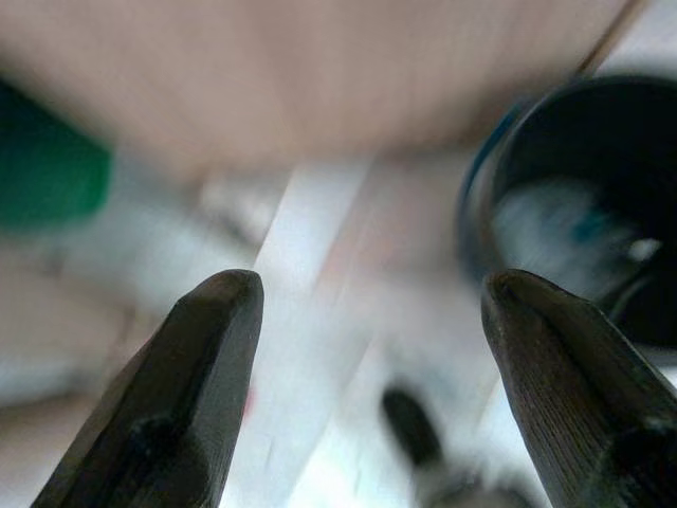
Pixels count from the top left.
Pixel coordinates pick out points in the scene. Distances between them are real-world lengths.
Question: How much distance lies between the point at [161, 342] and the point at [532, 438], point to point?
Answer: 6.7 centimetres

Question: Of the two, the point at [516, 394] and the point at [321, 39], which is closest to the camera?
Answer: The point at [516, 394].

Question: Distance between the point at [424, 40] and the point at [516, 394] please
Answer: roughly 40.6 centimetres

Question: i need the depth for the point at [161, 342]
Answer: 6.8 centimetres, roughly.

